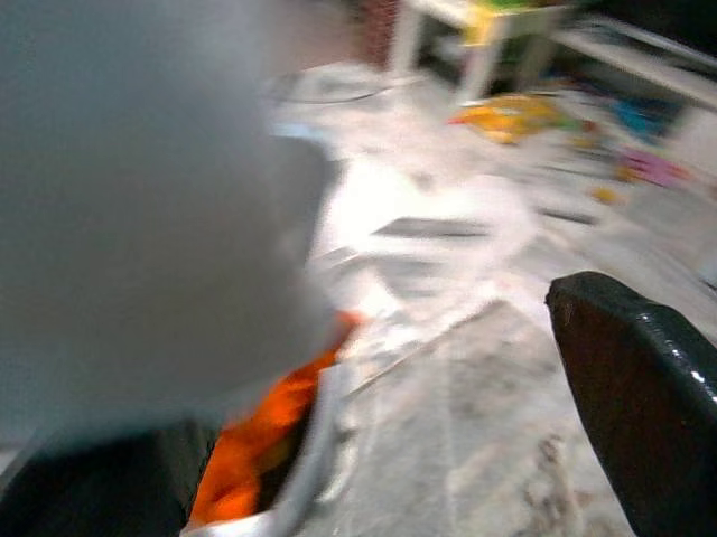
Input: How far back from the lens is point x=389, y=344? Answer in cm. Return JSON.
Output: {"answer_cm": 98.2}
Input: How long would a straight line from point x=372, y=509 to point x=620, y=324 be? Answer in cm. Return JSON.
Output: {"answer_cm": 80.9}
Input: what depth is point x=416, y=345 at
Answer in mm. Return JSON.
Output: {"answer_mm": 988}
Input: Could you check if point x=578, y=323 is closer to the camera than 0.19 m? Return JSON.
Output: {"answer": true}
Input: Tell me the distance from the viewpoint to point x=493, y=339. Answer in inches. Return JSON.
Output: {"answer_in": 40.3}
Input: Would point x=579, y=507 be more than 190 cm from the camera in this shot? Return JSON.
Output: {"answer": false}
